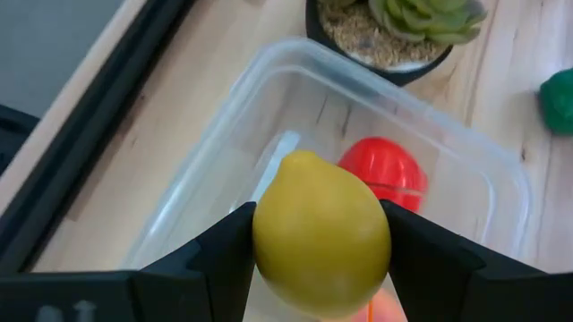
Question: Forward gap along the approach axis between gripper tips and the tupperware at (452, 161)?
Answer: 0.123 m

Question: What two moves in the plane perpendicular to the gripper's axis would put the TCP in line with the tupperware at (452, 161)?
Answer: right by 0.121 m, down by 0.022 m

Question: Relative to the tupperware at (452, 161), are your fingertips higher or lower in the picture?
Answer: lower

